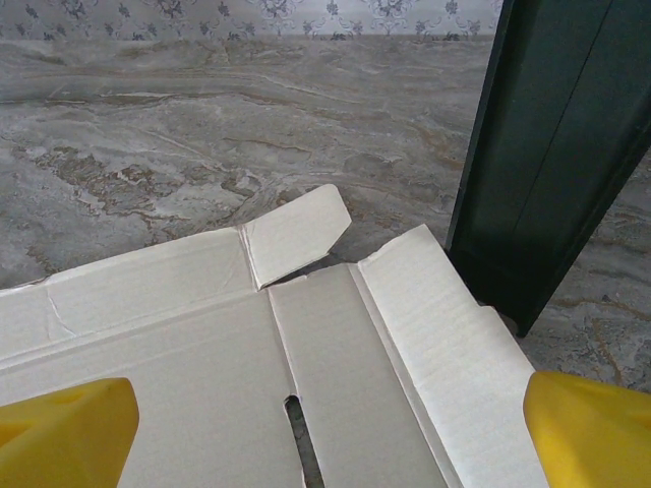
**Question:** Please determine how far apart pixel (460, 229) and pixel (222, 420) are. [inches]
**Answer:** around 4.8in

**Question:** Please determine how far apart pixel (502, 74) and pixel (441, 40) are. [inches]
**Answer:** around 12.0in

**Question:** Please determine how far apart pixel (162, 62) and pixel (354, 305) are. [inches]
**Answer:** around 12.7in

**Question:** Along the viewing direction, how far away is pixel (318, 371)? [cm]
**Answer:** around 16.6cm

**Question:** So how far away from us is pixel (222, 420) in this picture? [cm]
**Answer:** around 15.6cm

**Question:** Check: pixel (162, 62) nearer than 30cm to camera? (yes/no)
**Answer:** no

